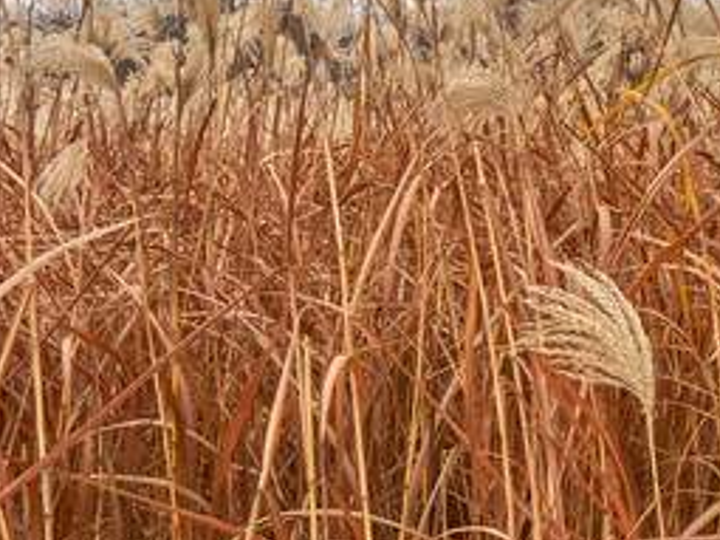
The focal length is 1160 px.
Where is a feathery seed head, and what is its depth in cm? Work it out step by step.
Location: (591, 335)
Edge pixels: (529, 286), (653, 385)
Apparent size = √((653 - 529)² + (385 - 286)²) = 159 px
Real size ≈ 20.0 cm
Distance = focal length · real size / apparent size = 1160 · 20.0 / 159 = 145.9 cm
